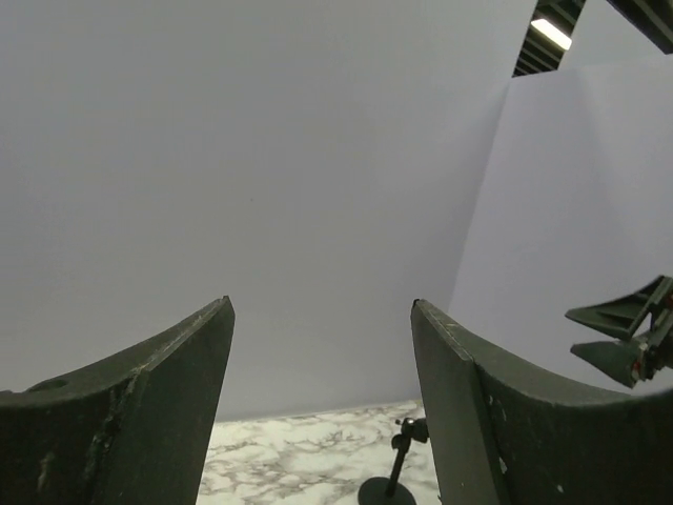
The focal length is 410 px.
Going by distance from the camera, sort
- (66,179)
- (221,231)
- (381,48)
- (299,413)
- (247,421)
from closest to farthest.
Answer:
(66,179) < (221,231) < (381,48) < (247,421) < (299,413)

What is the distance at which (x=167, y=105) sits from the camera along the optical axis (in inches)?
27.35

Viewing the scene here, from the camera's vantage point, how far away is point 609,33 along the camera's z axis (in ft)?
3.004

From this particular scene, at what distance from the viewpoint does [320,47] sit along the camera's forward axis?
2.610 feet

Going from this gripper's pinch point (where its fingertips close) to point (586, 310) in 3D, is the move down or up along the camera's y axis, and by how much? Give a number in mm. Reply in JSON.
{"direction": "down", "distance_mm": 51}

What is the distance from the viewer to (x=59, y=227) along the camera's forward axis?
66.4 centimetres

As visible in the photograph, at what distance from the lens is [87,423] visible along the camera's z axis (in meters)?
0.064

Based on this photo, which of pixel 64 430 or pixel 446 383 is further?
pixel 446 383

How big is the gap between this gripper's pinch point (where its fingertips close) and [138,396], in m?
0.077

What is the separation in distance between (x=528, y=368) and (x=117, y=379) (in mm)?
82

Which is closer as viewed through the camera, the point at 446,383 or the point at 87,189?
the point at 446,383

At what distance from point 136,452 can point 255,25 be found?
0.796m

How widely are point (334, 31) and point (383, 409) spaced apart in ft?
3.030

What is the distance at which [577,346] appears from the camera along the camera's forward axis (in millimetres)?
606

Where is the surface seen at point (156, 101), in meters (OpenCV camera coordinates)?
(-0.307, -0.261, 0.685)

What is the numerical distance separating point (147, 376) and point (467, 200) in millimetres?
1110

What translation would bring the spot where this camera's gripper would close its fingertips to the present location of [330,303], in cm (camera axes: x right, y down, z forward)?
(-1.4, 9.0, 82.7)

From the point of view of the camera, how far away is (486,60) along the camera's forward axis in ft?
3.300

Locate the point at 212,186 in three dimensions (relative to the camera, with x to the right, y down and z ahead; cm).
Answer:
(-23.6, -13.2, 76.9)

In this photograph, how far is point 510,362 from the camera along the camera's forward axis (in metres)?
0.088

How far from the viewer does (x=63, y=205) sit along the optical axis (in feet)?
2.163

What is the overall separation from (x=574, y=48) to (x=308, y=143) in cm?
69.5

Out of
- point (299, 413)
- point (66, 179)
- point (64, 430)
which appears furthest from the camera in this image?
point (299, 413)

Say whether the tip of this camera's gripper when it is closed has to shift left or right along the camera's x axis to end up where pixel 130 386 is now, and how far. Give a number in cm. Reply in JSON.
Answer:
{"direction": "left", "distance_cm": 3.3}

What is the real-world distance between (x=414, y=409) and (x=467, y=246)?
48.1cm

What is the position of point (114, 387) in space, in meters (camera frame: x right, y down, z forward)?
(-0.040, 0.023, 0.073)

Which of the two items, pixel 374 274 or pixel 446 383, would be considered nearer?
pixel 446 383
